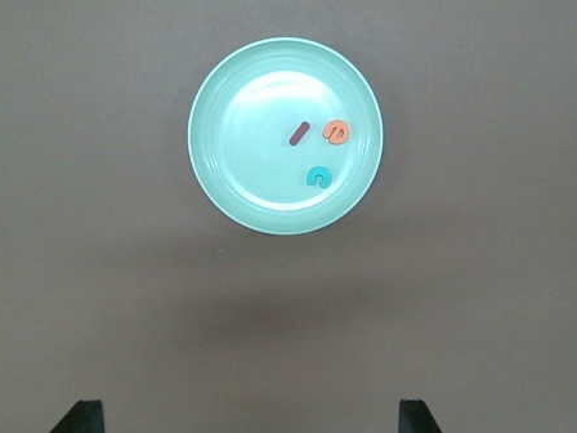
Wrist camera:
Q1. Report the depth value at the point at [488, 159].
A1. approx. 54.0cm

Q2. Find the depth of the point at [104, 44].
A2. approx. 50.9cm

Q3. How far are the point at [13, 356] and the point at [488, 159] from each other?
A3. approx. 57.8cm

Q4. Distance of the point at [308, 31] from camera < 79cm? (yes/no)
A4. yes

